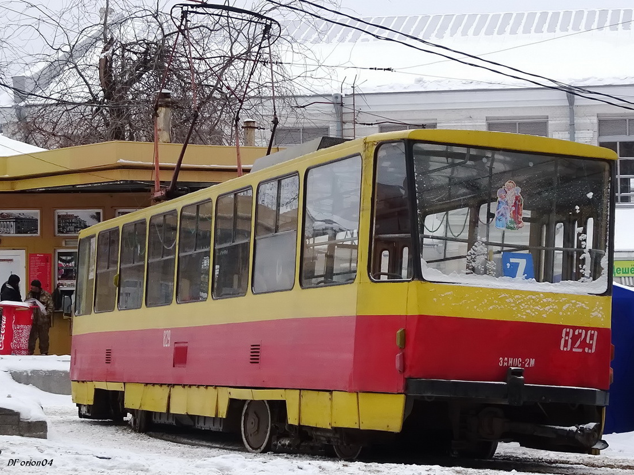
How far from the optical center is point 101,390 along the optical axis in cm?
1514

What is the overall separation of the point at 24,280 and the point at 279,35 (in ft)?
35.6

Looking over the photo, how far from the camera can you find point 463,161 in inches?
342

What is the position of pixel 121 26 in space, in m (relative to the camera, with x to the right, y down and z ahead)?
(-4.85, -5.25, 27.38)

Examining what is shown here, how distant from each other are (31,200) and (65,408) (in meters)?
6.53

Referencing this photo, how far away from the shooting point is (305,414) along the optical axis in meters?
9.27

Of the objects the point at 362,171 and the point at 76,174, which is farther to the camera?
the point at 76,174

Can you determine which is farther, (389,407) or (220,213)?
(220,213)

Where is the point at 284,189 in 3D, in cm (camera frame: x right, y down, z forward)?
(-29, -44, 994)

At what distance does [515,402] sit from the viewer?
27.6 ft

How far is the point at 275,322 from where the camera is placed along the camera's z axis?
32.4ft

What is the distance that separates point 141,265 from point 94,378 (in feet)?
7.99

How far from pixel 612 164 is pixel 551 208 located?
30.1 inches

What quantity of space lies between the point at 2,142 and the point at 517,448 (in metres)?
16.7

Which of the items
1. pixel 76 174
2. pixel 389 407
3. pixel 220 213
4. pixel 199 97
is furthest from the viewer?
pixel 199 97

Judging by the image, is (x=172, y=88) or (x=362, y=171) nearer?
(x=362, y=171)

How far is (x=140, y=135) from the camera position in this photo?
2791 centimetres

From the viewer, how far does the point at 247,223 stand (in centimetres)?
1059

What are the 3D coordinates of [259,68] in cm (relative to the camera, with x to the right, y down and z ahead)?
(-129, -376, 2459)

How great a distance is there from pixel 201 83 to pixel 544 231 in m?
17.7

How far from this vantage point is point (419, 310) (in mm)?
8213

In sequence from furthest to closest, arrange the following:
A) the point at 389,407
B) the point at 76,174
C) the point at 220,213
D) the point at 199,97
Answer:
the point at 199,97 → the point at 76,174 → the point at 220,213 → the point at 389,407

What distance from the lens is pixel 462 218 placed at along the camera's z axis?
8.53 m
